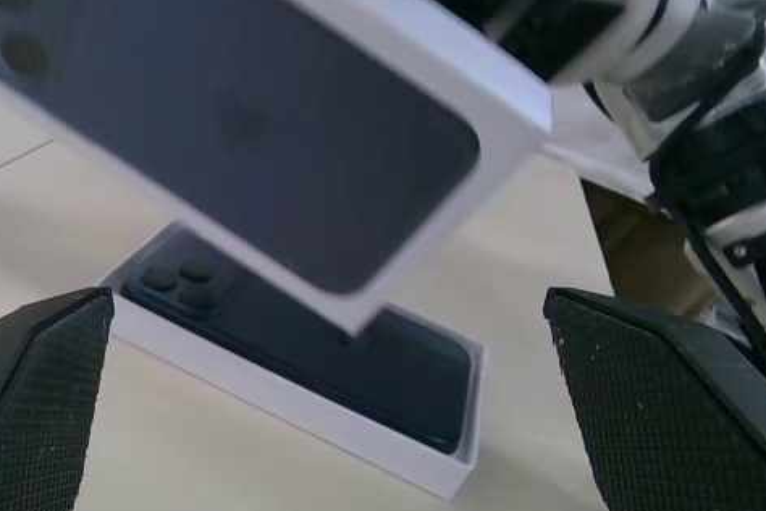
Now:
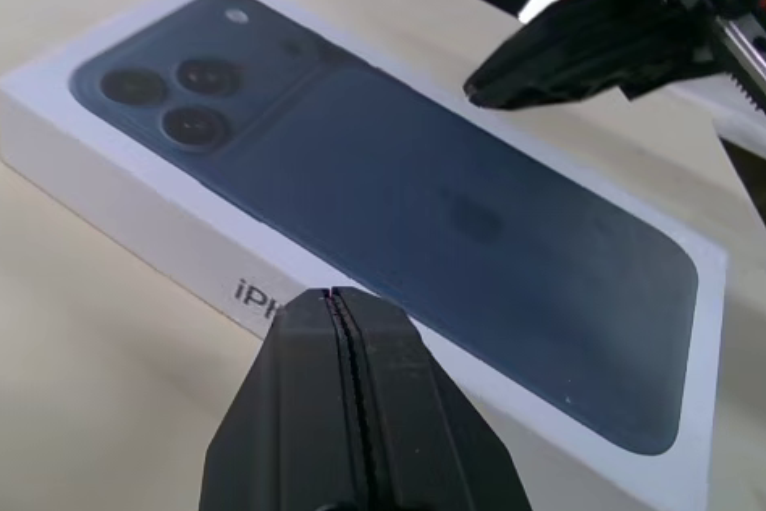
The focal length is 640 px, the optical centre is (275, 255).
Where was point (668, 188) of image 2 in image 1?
[526, 247]
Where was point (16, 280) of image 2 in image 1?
[99, 414]
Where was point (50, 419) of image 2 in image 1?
[136, 489]
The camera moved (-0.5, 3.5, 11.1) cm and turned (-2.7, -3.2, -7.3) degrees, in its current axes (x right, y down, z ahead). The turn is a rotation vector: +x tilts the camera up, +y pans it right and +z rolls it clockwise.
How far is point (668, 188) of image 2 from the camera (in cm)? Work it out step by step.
In image 1: (526, 247)
Lens distortion: small
With the camera's turn undone = (526, 247) rotated by (2.7, 3.2, 7.3) degrees = (569, 251)
Parallax in x = 569 − 668 = -99 px
Pixels from centre = 569 − 275 = 294 px
Depth = (focal length × move right − pixels from centre × move ahead) ÷ parallax = (640 × (-0.5) − 294 × 11.1) ÷ (-99) = (-320 − 3263.4) ÷ (-99) = -3583.4 ÷ (-99) = 36.2 cm
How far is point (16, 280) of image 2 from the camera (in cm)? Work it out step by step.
In image 1: (99, 414)
Lens distortion: small
With the camera's turn undone = (99, 414) rotated by (2.7, 3.2, 7.3) degrees = (122, 360)
Parallax in x = 122 − 16 = 106 px
Pixels from centre = 122 − 275 = -153 px
Depth = (focal length × move right − pixels from centre × move ahead) ÷ parallax = (640 × (-0.5) − (-153) × 11.1) ÷ 106 = (-320 − (-1698.3)) ÷ 106 = 1378.3 ÷ 106 = 13.0 cm
